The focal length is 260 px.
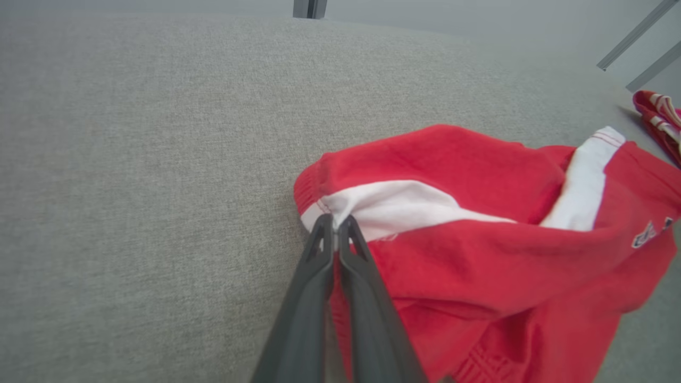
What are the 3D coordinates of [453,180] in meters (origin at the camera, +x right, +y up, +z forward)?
(0.056, 0.011, 0.129)

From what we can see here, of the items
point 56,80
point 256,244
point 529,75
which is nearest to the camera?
point 256,244

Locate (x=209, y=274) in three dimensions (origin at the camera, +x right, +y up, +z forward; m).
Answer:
(-0.061, -0.034, 0.121)

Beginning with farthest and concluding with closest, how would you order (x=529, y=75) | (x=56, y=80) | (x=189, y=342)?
(x=529, y=75)
(x=56, y=80)
(x=189, y=342)

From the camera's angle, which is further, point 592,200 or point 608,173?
point 608,173

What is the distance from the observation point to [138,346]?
0.337ft

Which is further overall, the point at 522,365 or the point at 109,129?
the point at 109,129

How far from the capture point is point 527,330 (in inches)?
4.61

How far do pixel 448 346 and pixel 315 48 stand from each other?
0.264 metres

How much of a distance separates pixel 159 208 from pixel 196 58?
0.140 meters

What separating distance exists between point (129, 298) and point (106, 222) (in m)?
0.041

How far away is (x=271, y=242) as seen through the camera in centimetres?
13.5

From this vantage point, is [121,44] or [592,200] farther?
[121,44]

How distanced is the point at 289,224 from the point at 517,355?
12.5cm

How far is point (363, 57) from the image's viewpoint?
257mm

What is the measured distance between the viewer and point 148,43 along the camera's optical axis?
0.208 metres

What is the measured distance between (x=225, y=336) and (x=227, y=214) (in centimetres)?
5.9

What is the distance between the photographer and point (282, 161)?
0.163 metres

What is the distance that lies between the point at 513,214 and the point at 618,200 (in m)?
0.081

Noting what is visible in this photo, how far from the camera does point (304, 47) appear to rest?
9.79 inches

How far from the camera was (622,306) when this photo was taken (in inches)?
5.76

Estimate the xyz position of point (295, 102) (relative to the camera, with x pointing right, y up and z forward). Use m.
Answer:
(-0.034, 0.075, 0.195)

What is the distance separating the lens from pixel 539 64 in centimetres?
37.1
